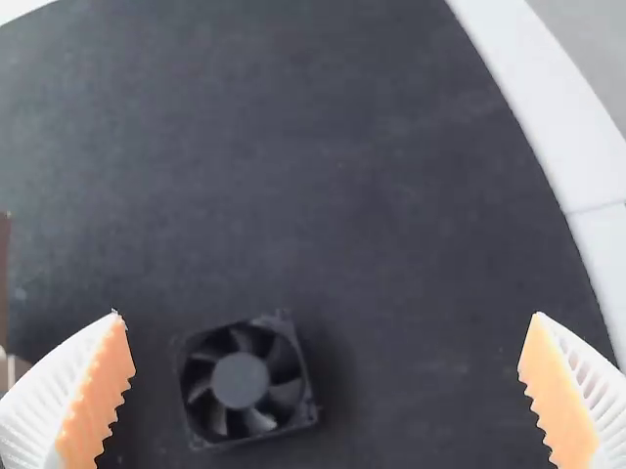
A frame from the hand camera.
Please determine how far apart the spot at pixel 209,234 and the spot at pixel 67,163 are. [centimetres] 21.4 centimetres
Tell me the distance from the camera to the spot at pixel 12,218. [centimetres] 50.6 centimetres
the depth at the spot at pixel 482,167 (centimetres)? 48.0 centimetres
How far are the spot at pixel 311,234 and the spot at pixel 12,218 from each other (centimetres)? 33.9 centimetres
